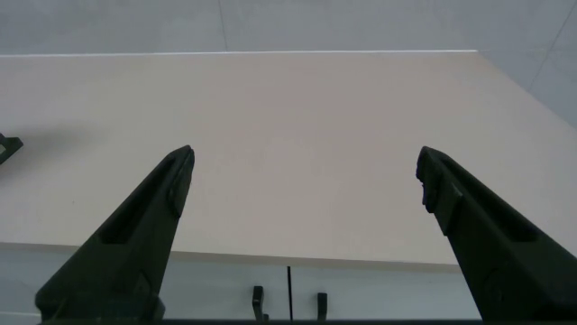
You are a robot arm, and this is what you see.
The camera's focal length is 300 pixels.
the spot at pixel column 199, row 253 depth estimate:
34 centimeters
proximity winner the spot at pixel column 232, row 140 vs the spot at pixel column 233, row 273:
The spot at pixel column 233, row 273
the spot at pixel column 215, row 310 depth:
45 centimeters
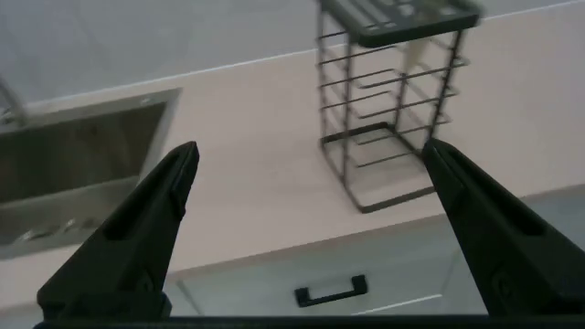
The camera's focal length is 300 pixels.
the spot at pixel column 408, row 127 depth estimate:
50 centimeters
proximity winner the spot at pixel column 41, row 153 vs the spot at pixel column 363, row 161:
The spot at pixel column 363, row 161
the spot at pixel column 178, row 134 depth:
56 centimeters
